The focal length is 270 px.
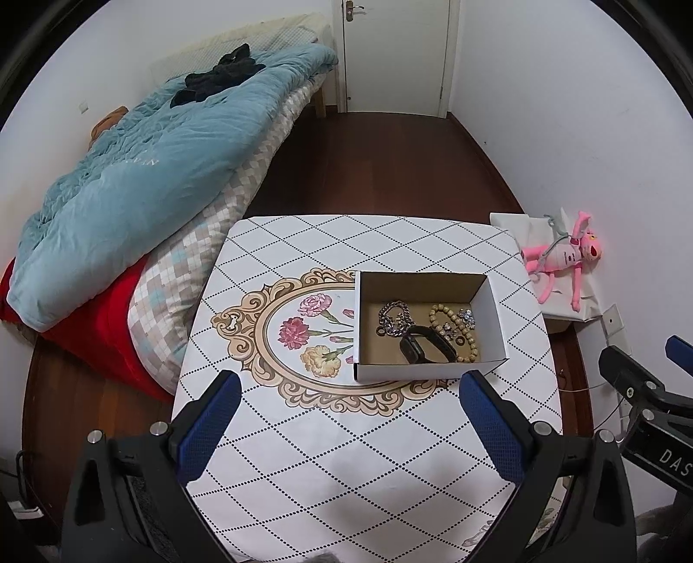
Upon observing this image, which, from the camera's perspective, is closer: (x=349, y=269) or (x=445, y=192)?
(x=349, y=269)

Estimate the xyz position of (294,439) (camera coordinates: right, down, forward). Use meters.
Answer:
(-0.065, 0.174, 0.279)

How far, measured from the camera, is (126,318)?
1.067 feet

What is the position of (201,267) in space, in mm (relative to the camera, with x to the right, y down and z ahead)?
(-276, -50, 443)

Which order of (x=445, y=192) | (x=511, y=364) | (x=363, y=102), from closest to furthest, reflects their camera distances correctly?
(x=511, y=364) < (x=445, y=192) < (x=363, y=102)

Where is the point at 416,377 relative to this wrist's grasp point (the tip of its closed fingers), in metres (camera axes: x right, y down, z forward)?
(0.082, 0.067, 0.174)

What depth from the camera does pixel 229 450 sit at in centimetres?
26.8

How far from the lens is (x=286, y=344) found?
0.347 meters

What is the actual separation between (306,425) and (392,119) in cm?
215.5

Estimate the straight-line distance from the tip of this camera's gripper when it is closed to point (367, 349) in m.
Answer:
0.214

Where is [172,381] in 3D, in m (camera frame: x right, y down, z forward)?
(-0.307, 0.152, 0.371)

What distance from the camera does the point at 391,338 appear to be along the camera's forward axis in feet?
1.137

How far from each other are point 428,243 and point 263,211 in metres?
0.936

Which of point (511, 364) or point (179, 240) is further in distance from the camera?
point (179, 240)

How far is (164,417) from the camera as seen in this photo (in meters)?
0.665

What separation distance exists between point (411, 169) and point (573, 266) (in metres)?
0.999

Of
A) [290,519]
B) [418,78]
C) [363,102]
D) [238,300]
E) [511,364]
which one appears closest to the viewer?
[290,519]

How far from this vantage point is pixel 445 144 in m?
1.526

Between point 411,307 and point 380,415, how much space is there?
0.156 meters

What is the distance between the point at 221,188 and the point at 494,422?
0.613m

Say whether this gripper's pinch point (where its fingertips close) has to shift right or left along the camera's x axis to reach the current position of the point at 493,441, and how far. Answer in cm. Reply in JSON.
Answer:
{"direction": "right", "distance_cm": 5.2}

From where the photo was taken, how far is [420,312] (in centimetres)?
36.6

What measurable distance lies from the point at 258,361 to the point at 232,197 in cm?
39.5

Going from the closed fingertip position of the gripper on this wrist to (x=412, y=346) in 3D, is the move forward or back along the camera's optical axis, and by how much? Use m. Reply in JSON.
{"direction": "forward", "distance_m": 0.177}

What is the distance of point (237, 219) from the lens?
0.541 m

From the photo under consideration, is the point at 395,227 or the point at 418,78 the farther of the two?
the point at 418,78

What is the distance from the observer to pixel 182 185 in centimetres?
39.3
